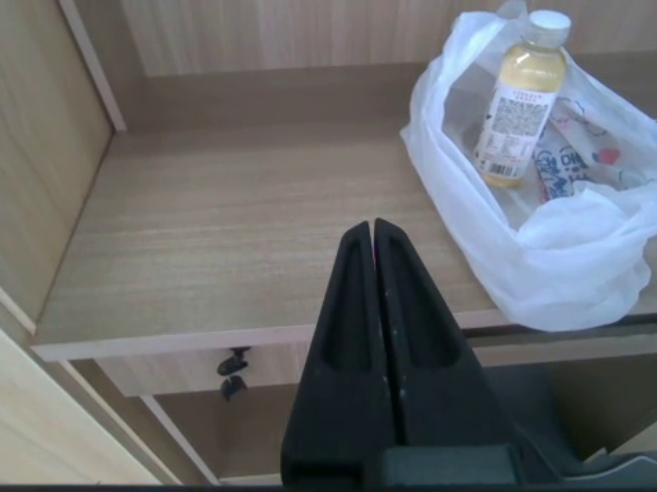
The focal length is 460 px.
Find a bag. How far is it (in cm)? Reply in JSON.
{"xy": [552, 252], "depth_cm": 33.5}
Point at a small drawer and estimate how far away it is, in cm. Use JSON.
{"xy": [166, 372], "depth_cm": 46.0}
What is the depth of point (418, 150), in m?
0.457
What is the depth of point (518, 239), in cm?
34.0
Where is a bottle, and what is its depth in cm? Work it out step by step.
Location: (534, 62)
Edges: (495, 89), (551, 107)
Size in pixels = sqrt((551 - 495)^2 + (107 - 89)^2) = 59 px
True size: about 5.6 cm
Distance from the camera = focal length * true size / size in pixels = 460 * 5.6 / 59 = 43.7 cm
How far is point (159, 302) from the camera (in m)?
0.412
